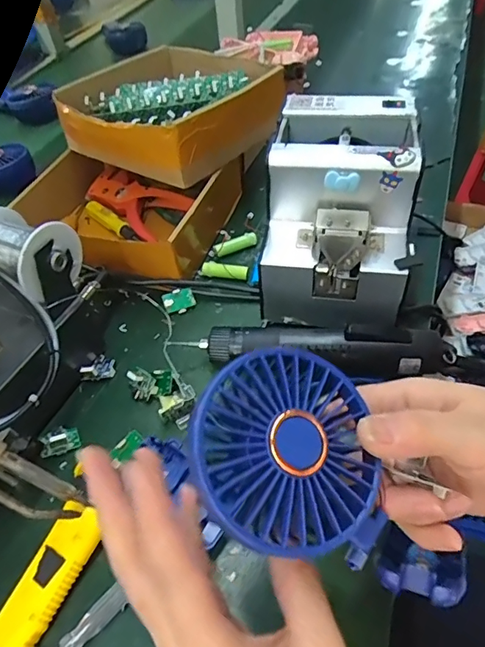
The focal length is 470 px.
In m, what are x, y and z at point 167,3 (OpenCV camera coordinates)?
(-0.208, -0.892, 1.307)

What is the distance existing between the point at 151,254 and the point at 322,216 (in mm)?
173

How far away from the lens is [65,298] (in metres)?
0.387

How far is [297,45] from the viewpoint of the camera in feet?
2.390

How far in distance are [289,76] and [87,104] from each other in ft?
1.033

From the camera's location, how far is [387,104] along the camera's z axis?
43.1 cm

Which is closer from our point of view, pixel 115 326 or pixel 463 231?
pixel 115 326

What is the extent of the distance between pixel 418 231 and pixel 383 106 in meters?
0.160

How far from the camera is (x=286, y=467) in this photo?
19.6cm

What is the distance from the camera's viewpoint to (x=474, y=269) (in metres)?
0.900

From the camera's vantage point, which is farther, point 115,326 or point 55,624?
point 115,326

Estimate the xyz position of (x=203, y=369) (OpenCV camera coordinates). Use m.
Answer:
(-0.036, 0.042, 0.430)

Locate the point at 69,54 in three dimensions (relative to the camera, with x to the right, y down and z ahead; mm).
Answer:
(-391, -609, 1060)

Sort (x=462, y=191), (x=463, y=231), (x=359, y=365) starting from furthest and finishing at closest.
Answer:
1. (x=462, y=191)
2. (x=463, y=231)
3. (x=359, y=365)

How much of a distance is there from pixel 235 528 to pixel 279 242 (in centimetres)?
29.7

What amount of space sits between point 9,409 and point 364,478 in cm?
32.2

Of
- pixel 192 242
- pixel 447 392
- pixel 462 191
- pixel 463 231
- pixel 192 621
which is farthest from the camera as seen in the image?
pixel 462 191

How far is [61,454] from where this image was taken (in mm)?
380

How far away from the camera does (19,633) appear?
11.29 inches

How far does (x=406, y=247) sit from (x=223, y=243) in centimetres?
20.3

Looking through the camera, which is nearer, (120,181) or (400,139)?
(400,139)

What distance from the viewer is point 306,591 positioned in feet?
0.702

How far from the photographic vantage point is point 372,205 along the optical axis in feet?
1.342
